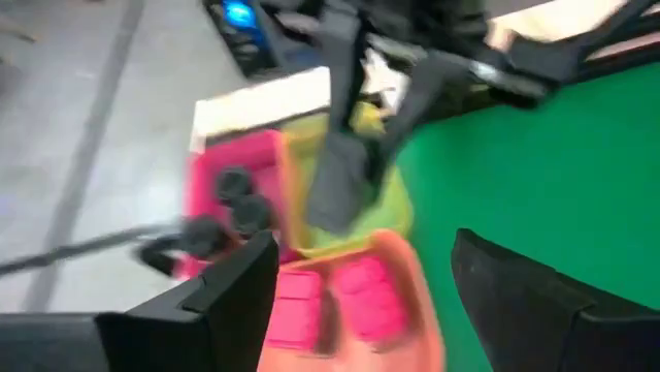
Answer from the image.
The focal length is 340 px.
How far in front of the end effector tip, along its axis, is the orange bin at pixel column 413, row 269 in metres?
I'd say 0.153 metres.

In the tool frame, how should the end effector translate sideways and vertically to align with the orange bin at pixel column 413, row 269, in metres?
The alignment correction needed for the orange bin at pixel column 413, row 269 in the tool frame is 0.059 metres right and 0.109 metres down.

